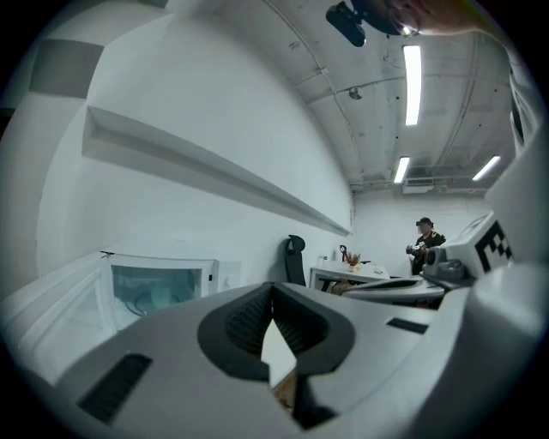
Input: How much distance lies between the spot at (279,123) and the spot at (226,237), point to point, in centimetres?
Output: approx 99.1 centimetres
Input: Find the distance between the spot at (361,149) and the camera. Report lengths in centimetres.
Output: 236.9 centimetres, roughly.
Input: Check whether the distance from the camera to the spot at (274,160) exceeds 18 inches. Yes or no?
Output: yes
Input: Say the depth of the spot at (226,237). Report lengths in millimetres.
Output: About 755 millimetres from the camera.
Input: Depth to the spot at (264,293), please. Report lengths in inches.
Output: 3.8 inches, roughly.
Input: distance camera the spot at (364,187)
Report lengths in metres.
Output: Roughly 3.600 metres from the viewpoint.
